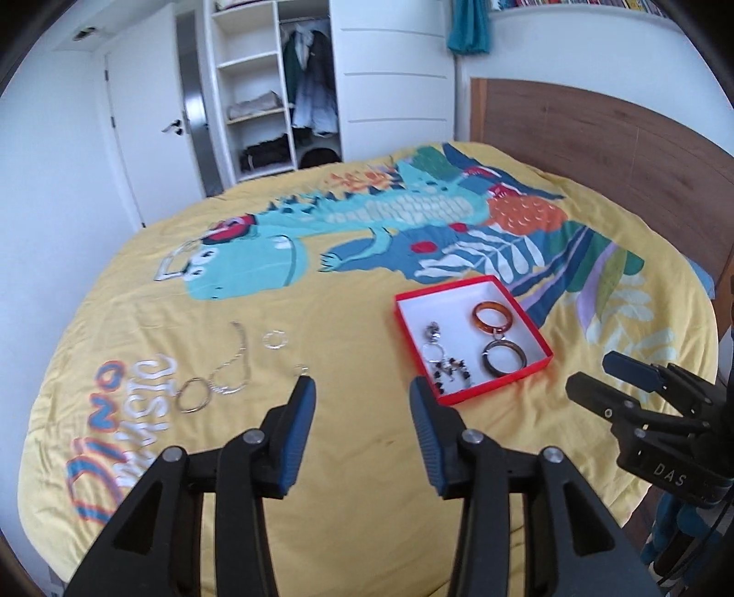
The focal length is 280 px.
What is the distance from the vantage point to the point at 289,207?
0.862m

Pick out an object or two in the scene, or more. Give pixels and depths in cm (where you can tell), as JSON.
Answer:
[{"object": "dark bangle", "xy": [503, 358]}, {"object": "small clear ring", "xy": [276, 340]}, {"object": "bedspread", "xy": [348, 459], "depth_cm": 31.8}, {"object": "silver chain", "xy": [231, 367]}, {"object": "red box", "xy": [542, 342], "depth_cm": 38.6}, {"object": "metal hoop", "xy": [194, 394]}]

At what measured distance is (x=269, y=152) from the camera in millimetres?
1470

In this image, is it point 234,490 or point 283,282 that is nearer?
point 234,490

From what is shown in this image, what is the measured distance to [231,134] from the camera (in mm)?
1314

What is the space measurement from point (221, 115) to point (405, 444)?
1679 mm

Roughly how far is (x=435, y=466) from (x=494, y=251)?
2.106 ft

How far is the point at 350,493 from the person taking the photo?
0.283 meters

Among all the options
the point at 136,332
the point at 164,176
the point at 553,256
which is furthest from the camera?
the point at 164,176

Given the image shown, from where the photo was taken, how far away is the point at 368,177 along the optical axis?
1.038 metres

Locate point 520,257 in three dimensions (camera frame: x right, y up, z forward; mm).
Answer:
(371, 123, 583)

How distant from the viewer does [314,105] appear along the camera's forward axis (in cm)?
126.9

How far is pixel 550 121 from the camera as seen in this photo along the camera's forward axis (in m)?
0.775

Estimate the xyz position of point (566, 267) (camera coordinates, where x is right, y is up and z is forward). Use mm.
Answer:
(472, 98, 524)

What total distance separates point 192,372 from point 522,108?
152.8 cm

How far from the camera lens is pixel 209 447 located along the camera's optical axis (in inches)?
12.78

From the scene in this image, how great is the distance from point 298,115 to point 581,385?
1723 mm

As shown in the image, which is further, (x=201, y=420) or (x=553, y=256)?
(x=553, y=256)
